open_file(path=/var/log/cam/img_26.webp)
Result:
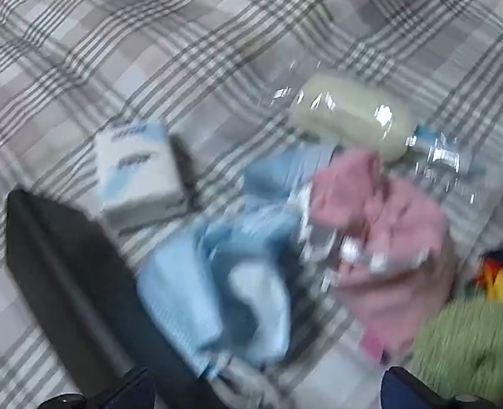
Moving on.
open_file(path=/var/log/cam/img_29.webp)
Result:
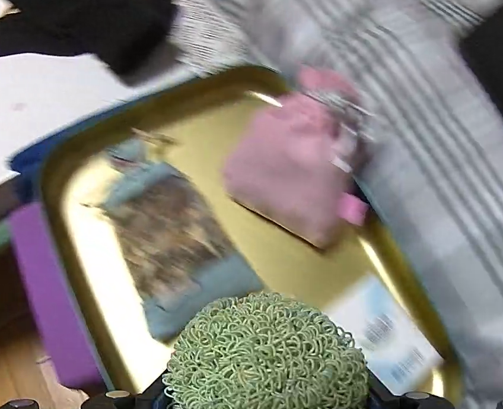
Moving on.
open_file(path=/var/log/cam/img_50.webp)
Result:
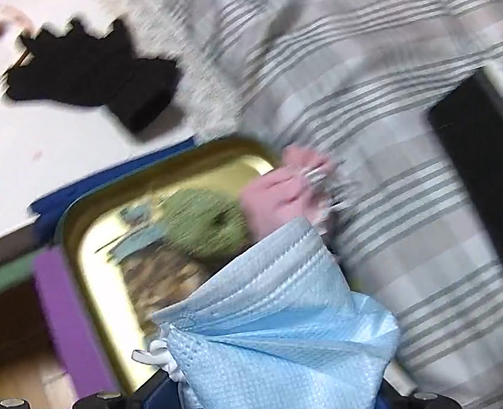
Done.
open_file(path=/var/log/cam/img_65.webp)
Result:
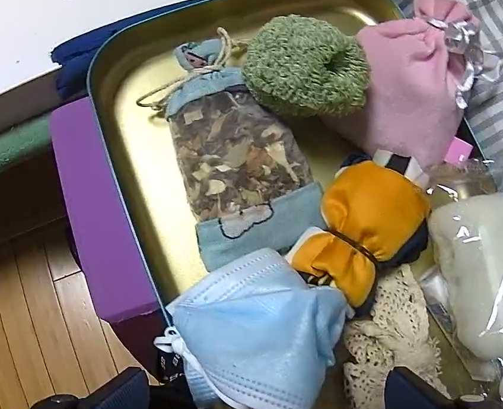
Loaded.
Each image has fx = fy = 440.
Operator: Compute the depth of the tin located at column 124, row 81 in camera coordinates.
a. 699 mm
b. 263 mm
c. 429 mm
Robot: b
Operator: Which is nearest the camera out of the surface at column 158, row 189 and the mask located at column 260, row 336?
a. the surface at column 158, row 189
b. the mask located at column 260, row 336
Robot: b
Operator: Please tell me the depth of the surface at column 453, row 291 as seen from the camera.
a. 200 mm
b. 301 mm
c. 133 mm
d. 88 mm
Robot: a
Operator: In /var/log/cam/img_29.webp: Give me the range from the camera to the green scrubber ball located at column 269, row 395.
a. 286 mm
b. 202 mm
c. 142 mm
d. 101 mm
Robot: d
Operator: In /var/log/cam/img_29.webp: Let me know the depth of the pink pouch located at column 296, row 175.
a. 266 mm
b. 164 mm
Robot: a
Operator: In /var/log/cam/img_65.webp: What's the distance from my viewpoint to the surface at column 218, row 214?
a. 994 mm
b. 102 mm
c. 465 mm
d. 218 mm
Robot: d
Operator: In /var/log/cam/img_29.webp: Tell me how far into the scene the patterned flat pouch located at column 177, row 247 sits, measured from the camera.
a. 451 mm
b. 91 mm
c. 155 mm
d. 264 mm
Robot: d
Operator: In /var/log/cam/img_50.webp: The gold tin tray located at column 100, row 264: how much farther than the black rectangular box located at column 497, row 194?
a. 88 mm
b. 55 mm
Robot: b
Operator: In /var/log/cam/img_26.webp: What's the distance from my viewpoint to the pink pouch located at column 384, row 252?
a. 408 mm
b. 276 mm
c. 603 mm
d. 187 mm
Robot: d
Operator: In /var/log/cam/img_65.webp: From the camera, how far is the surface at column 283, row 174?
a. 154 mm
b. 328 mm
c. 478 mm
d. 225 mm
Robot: d
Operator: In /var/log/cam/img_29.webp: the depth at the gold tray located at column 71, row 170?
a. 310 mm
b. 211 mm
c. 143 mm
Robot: a
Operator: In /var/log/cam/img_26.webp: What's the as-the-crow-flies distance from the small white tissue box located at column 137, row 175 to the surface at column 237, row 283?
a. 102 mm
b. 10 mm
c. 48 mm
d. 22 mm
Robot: a
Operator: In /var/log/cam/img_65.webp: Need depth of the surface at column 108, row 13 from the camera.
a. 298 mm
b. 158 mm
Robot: a
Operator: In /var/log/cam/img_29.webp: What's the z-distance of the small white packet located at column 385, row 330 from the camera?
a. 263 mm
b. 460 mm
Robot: a
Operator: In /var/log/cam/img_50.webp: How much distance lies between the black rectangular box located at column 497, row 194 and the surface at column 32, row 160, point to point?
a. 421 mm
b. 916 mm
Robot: a
